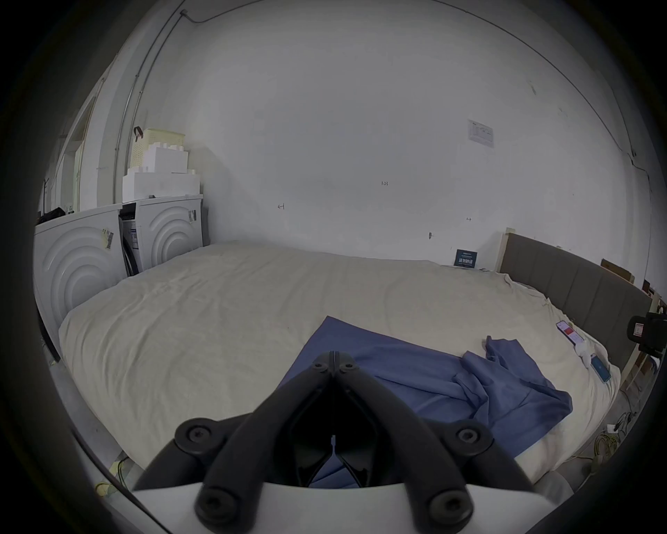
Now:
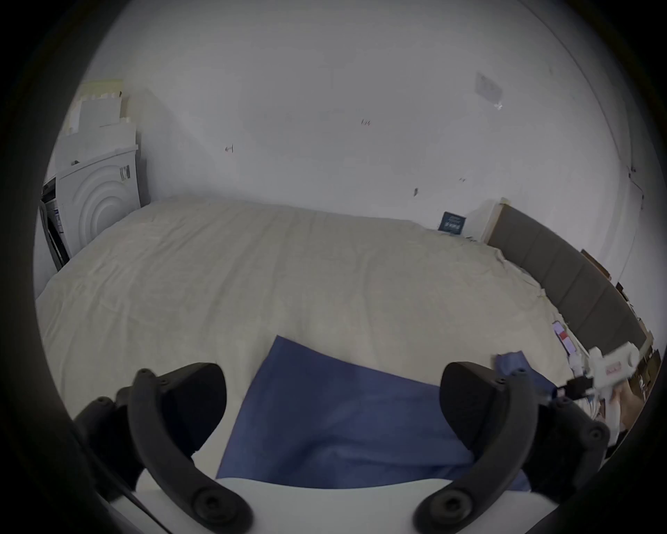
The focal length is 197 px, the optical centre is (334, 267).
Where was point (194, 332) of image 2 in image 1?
[273, 314]
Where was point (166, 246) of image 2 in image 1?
[241, 271]
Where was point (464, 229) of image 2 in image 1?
[477, 262]
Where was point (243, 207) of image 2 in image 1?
[294, 252]
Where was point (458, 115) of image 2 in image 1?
[456, 165]
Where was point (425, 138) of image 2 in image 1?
[432, 190]
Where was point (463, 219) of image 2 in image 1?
[474, 254]
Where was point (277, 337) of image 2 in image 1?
[327, 316]
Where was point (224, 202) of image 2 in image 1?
[278, 248]
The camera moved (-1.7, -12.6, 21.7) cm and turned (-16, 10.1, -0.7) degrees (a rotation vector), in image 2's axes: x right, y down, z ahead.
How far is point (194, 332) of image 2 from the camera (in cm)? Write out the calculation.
Match in image 1: (273, 314)
Lens distortion: too large to triangulate
Depth ≈ 27.0 cm
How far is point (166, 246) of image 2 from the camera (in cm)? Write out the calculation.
Match in image 1: (241, 271)
Lens distortion: too large to triangulate
Depth ≈ 44.4 cm
